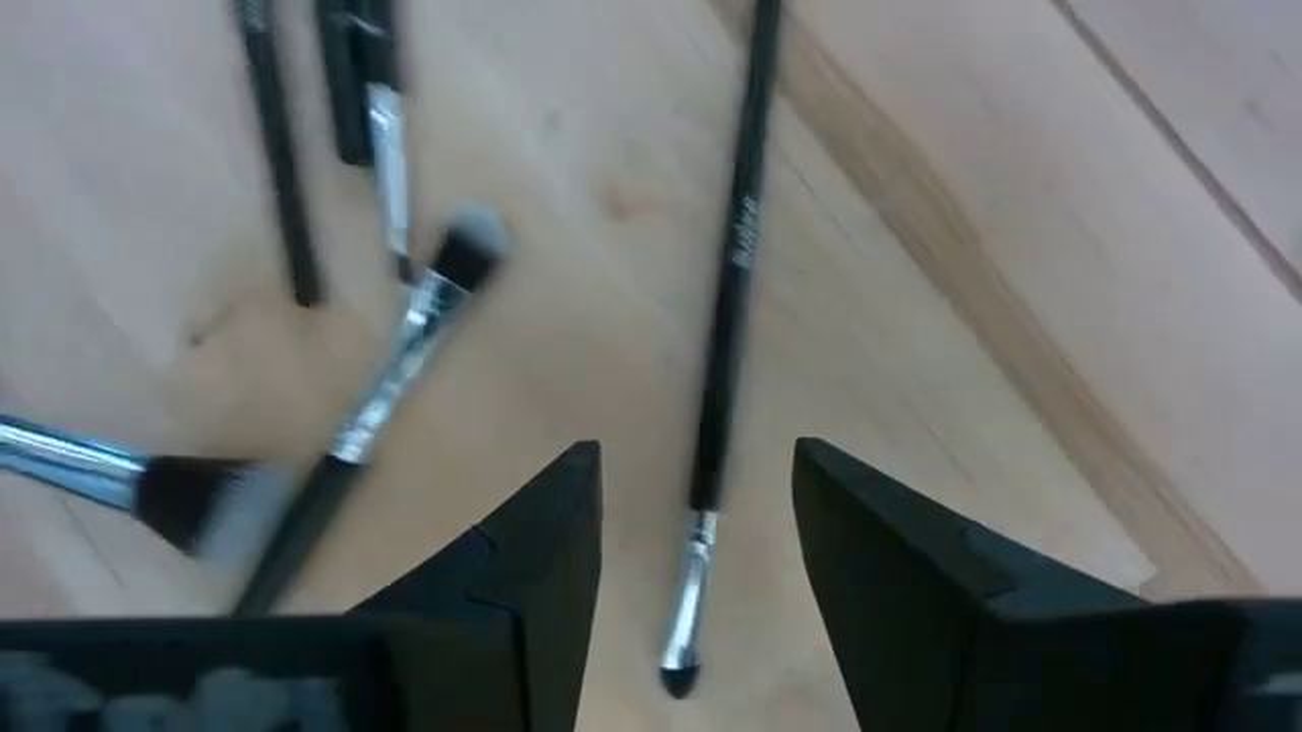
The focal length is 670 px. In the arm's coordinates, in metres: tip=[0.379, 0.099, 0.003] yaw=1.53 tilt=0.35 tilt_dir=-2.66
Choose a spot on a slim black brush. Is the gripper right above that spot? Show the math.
Slim black brush: pixel (727, 306)
Going straight down, the gripper lands at: (718, 459)
Offset right in the picture ≈ 0.002 m
Offset up in the picture ≈ 0.028 m
Picture right, in the arm's axes = (cos(yaw), sin(yaw)) = (cos(1.53), sin(1.53)) = (0.041, 0.999)
Picture up, in the arm's axes = (-sin(yaw), cos(yaw)) = (-0.999, 0.041)
Move = offset right × picture right + offset up × picture up = 0.002 × (0.041, 0.999) + 0.028 × (-0.999, 0.041) = (-0.028, 0.003) m
Target = tip + move = (0.379, 0.099) + (-0.028, 0.003) = (0.351, 0.102) m
Length of the move = √((-0.028)² + 0.003²) = 0.028 m
Lined up (within 0.02 m)? 0.028 ≥ 0.02, so no
